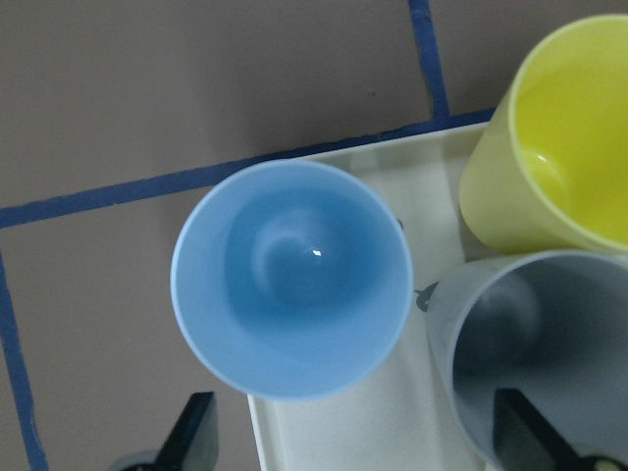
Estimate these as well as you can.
the blue cup width: 7.5 cm
the blue cup z-depth: 21.8 cm
